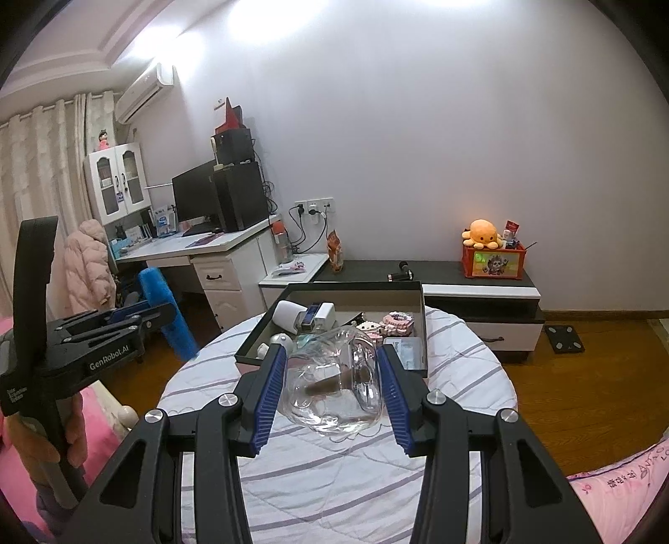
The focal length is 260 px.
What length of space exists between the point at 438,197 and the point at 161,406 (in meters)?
1.41

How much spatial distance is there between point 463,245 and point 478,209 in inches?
9.08

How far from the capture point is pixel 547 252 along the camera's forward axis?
1105mm

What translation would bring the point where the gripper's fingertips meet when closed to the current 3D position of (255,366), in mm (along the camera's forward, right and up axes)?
(225, -109, -79)

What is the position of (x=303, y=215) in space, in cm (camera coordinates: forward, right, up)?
(153.3, -16.0, 43.5)

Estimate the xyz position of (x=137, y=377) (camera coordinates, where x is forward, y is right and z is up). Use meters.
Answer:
(1.430, -1.422, -0.670)

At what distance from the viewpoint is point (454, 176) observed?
3.746 ft

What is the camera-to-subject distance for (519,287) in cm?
99.2

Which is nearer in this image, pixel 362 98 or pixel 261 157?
pixel 362 98

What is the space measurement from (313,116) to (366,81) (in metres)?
0.36

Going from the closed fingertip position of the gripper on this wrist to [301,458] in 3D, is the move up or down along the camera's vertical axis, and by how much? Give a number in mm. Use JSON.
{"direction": "down", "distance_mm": 167}

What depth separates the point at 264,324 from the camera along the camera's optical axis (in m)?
0.45

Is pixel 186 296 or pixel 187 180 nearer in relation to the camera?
pixel 187 180

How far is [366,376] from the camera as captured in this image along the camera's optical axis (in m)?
0.12

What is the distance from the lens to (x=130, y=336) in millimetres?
126

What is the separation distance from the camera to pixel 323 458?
254mm

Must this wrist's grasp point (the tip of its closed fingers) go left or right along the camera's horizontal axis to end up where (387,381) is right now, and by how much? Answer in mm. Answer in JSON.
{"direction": "right", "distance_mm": 23}

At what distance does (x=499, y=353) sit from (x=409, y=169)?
1068 millimetres

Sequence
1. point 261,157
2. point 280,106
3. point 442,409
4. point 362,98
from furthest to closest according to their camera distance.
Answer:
point 261,157, point 280,106, point 362,98, point 442,409

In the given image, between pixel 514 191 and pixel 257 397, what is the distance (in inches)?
59.13

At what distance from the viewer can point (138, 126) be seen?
5.259 ft

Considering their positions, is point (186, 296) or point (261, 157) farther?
point (186, 296)

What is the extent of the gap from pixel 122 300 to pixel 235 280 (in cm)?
114.6

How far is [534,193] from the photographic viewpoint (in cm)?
99.9

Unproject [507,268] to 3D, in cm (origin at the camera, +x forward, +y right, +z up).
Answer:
(105.8, 88.1, 9.2)

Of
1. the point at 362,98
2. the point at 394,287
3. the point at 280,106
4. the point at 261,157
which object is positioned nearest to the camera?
the point at 394,287

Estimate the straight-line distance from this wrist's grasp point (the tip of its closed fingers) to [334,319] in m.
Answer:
0.36
